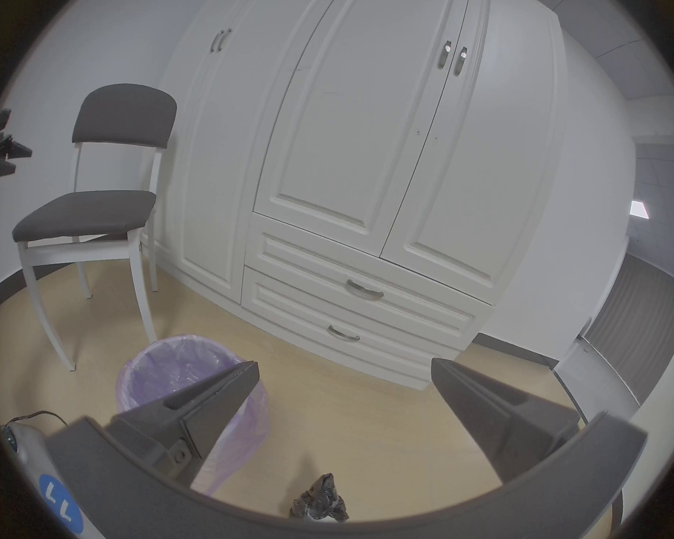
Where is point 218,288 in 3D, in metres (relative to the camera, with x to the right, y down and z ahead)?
(-0.478, 0.078, 0.682)

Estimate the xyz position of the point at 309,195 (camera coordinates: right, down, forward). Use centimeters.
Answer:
(-7.4, -19.9, 48.6)

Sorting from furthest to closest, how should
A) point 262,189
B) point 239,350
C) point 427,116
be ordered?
point 239,350, point 262,189, point 427,116

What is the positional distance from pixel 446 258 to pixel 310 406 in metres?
0.58

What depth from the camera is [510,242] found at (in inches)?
15.66

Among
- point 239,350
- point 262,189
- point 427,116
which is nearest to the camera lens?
point 427,116

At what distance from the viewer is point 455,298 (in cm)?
47.9

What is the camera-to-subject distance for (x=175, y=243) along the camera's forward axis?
0.67 metres

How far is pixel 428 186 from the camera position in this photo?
412 millimetres

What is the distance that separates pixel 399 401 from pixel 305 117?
0.96 meters

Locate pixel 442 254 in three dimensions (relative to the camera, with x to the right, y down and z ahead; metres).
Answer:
(0.280, -0.041, 0.459)

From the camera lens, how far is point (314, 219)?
1.652 ft

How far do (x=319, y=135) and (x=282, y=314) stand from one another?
1.878 feet

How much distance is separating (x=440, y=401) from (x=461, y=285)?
0.53 m

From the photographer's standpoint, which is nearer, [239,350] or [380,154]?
[380,154]

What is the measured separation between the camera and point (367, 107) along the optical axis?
0.38 metres

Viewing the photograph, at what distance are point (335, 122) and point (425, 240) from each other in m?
0.38

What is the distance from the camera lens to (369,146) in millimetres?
412

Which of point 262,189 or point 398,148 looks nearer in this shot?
point 398,148

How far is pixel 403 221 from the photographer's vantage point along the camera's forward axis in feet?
1.50

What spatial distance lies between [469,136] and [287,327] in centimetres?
80.5

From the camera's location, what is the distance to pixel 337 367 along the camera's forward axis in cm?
66.9

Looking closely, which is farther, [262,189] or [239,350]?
[239,350]
